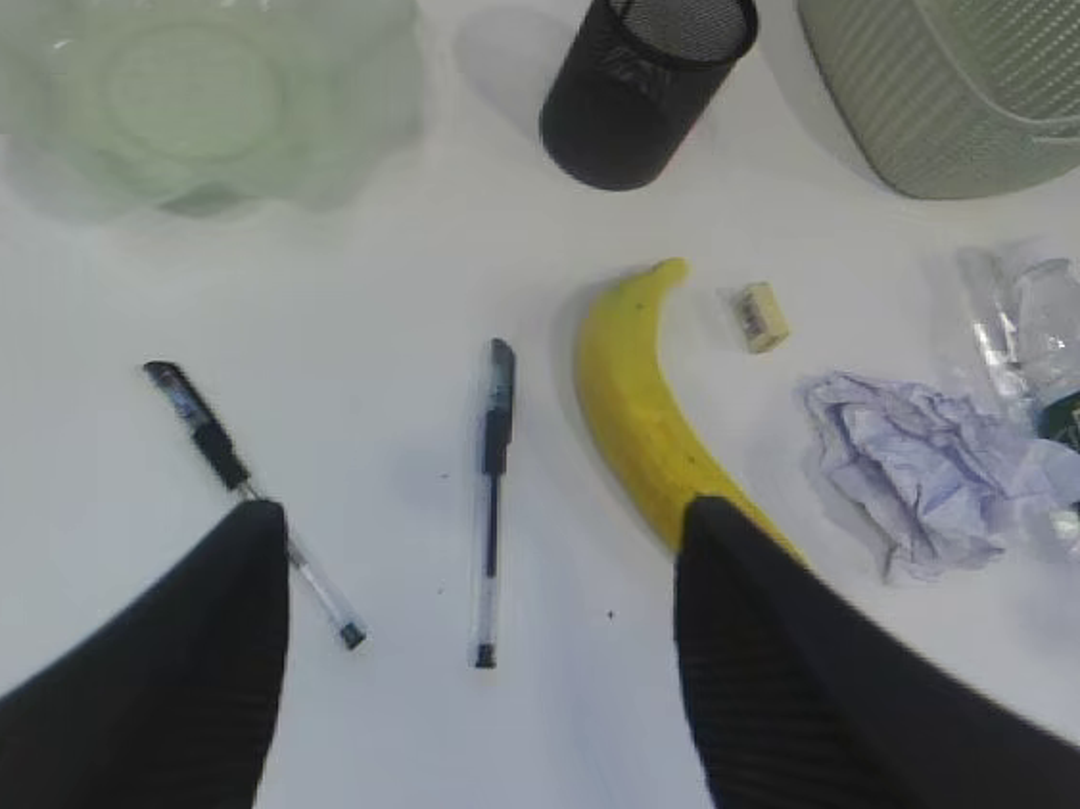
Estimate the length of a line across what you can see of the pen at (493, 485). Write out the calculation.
Physical size ≈ 15.0 cm
Edges: (481, 668), (504, 341)
Size in pixels = sqrt((504 - 481)^2 + (668 - 341)^2) = 328 px
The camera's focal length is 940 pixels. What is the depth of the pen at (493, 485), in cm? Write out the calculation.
Depth = focal length * physical size / size in pixels = 940 * 15.0 / 328 = 43.0 cm
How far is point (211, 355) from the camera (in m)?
0.43
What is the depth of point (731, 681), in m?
0.10
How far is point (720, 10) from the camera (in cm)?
49.4
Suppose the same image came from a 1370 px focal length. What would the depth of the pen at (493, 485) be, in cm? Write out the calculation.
Depth = focal length * physical size / size in pixels = 1370 * 15.0 / 328 = 62.7 cm
